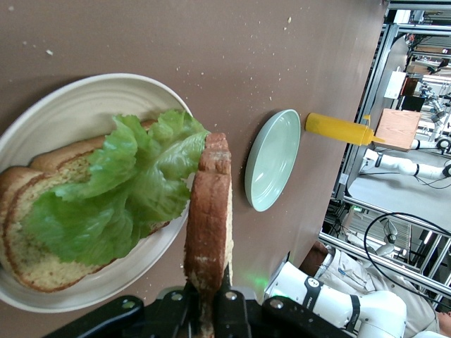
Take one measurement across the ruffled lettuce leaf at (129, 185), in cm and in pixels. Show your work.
Real size ~ 15.9 cm
Opposite edges: (60, 258), (193, 118)
Apparent size = sqrt((193 - 60)**2 + (258 - 118)**2) = 193 px
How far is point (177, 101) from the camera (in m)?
0.25
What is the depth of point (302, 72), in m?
0.55
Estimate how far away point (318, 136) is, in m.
0.84
